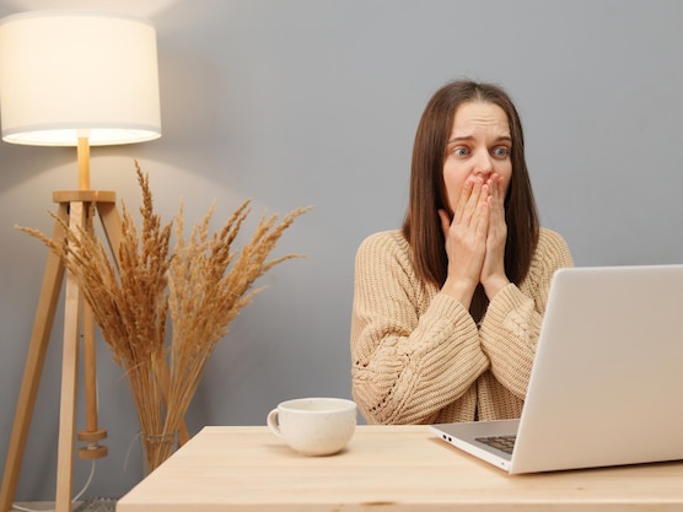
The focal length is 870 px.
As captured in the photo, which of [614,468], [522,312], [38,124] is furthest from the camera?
[38,124]

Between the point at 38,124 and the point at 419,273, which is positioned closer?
the point at 419,273

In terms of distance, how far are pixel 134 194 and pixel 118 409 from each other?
62cm

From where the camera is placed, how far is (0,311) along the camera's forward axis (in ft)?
8.24

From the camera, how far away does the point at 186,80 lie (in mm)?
2487

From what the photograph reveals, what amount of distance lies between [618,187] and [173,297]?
1.28 m

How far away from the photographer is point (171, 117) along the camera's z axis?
2494 mm

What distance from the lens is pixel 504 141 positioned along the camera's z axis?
1725 millimetres

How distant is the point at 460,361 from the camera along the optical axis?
4.76ft

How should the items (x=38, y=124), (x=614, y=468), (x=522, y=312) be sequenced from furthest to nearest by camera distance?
(x=38, y=124) > (x=522, y=312) > (x=614, y=468)

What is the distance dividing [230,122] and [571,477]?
182 centimetres

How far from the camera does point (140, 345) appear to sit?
6.91ft

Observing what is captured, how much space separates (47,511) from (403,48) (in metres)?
1.66

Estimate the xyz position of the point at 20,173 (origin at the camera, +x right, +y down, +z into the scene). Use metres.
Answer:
(-0.92, -0.24, 2.50)

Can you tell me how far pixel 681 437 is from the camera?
2.87 ft

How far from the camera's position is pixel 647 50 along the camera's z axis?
2453 mm

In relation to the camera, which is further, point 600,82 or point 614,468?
point 600,82

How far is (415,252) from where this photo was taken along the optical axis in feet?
5.63

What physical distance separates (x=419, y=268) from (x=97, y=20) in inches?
41.5

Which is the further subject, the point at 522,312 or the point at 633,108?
the point at 633,108

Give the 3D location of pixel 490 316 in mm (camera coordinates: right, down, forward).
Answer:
(262, 105, 1518)

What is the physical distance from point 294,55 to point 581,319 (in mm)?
1839

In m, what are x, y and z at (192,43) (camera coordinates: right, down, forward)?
(-0.43, -0.61, 2.48)
